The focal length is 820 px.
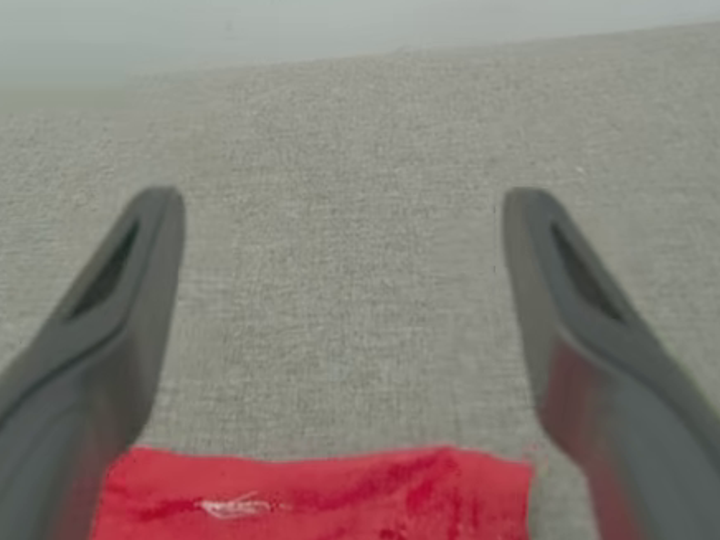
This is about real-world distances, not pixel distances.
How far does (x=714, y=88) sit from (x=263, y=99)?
213mm

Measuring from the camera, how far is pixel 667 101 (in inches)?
14.15

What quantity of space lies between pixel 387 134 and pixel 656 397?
29.5 centimetres

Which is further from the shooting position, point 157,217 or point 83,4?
point 83,4

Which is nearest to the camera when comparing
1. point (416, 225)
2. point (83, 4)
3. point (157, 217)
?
point (157, 217)

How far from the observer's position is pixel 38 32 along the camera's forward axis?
23.44 inches

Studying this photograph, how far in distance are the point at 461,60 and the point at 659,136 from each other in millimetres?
121

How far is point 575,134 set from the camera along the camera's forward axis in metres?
0.347

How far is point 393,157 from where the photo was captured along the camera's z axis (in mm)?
347

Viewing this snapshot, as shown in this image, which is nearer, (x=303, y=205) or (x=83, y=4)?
(x=303, y=205)

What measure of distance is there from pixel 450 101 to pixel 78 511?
330 millimetres

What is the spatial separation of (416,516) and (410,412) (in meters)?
0.037

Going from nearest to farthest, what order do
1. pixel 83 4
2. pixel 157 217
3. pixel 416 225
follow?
pixel 157 217 → pixel 416 225 → pixel 83 4

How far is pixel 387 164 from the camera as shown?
343 mm

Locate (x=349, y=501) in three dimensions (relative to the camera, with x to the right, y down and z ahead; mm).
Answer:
(-3, 60, 224)

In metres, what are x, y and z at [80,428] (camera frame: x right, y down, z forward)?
(-0.025, 0.014, 0.075)

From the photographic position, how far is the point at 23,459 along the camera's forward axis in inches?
2.74

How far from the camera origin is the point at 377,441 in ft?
0.804

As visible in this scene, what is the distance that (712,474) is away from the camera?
7.1cm

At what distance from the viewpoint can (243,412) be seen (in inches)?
10.11

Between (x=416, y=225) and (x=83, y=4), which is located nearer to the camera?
(x=416, y=225)

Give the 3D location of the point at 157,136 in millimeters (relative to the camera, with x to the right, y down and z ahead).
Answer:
(-97, -64, 382)

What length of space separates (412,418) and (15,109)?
0.989 ft
